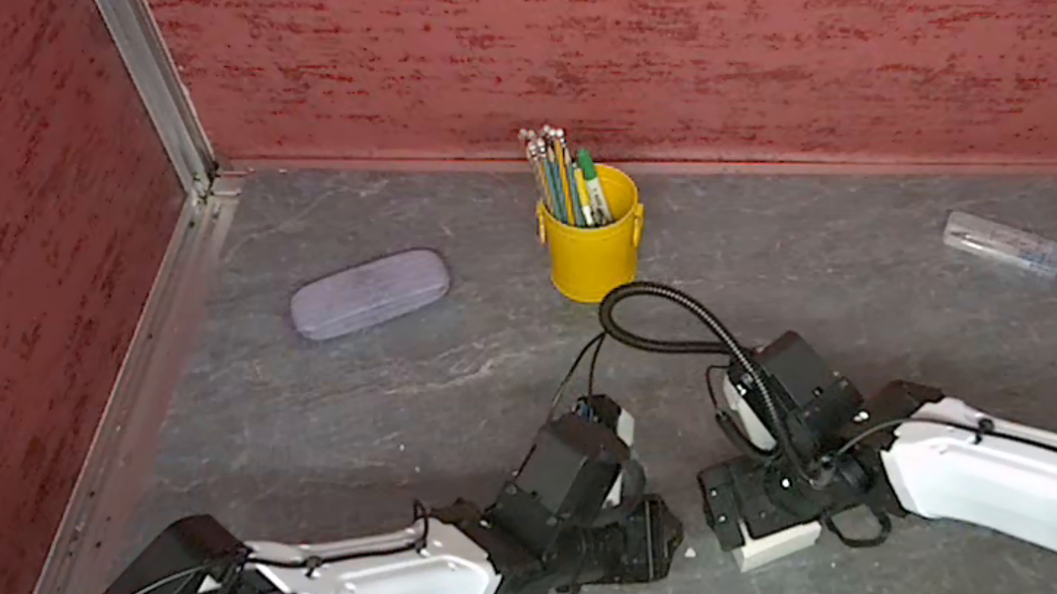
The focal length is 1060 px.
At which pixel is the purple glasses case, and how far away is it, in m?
(342, 299), 1.074 m
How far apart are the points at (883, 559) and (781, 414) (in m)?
0.275
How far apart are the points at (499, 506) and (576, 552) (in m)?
0.074
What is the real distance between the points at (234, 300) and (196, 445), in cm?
17.6
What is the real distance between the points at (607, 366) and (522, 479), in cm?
34.4
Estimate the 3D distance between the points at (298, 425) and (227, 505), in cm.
9.7
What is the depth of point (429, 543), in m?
0.624
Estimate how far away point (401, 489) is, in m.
0.977
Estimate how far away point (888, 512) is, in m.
0.678
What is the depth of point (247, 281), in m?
1.128
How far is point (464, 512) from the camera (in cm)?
69.7
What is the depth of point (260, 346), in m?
1.079
